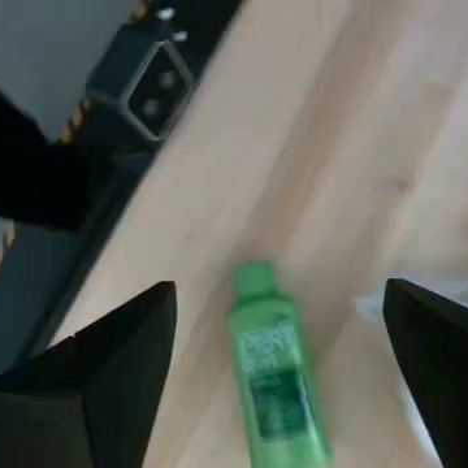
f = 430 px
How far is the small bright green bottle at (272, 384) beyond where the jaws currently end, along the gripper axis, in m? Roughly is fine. Around 0.06 m to go.
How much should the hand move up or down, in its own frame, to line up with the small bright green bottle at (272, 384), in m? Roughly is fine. Move 0.08 m down.
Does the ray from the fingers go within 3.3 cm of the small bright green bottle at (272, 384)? no
